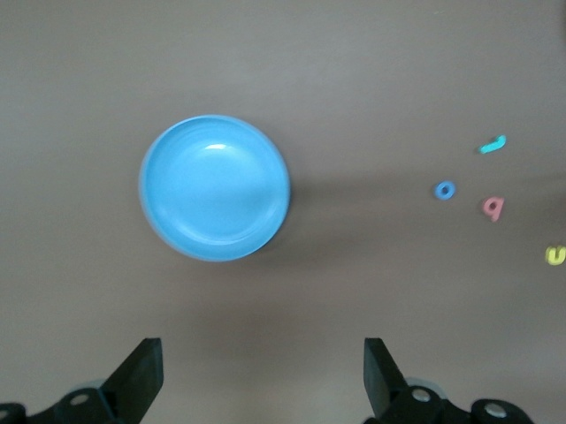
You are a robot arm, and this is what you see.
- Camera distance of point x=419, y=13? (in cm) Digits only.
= 42
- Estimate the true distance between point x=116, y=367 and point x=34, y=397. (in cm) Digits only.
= 16
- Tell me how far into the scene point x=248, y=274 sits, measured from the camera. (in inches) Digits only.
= 20
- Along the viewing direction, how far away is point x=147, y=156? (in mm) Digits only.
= 448
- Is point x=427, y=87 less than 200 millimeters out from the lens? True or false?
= false
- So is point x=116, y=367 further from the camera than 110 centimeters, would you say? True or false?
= false
